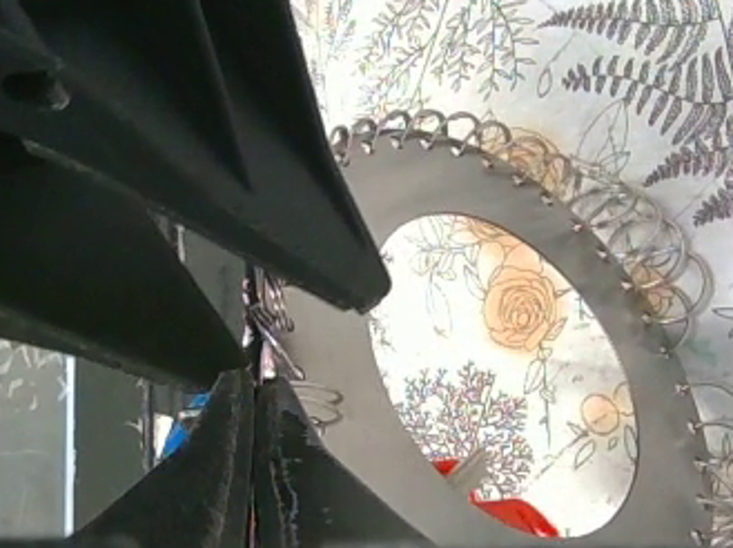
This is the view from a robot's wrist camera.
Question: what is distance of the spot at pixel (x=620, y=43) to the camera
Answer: Approximately 0.285 m.

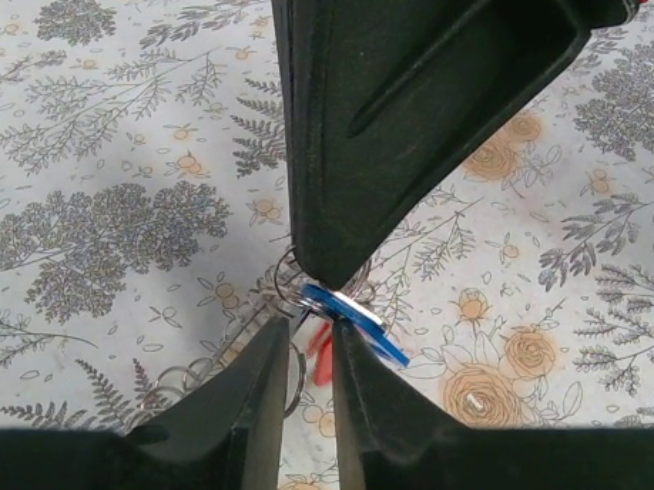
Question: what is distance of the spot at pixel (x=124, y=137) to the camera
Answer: Approximately 0.357 m.

